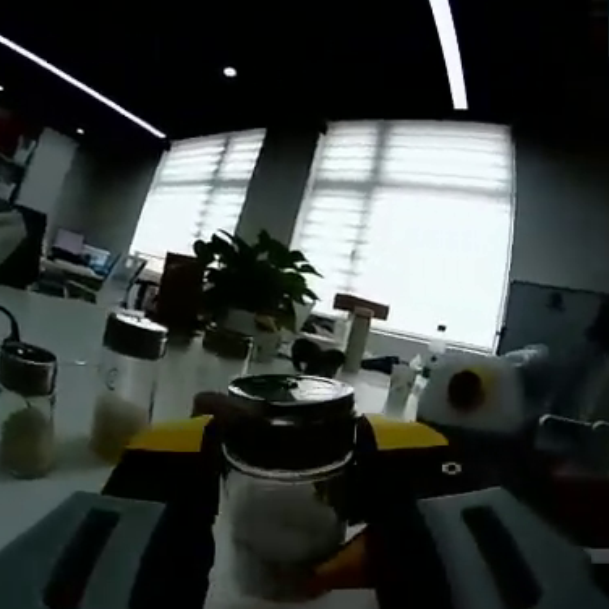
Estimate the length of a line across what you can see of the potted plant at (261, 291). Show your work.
Real size ≈ 39.3 cm
Edges: (203, 241), (299, 323)
Apparent size = sqrt((299 - 203)^2 + (323 - 241)^2) = 126 px
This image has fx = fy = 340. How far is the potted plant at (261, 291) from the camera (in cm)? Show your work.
Distance = focal length * real size / apparent size = 340 * 39.3 / 126 = 106.0 cm
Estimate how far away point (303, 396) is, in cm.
10.5
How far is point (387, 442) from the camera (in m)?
0.084
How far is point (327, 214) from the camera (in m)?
2.820
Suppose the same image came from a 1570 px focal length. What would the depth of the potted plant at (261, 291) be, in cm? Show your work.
Distance = focal length * real size / apparent size = 1570 * 39.3 / 126 = 489.7 cm
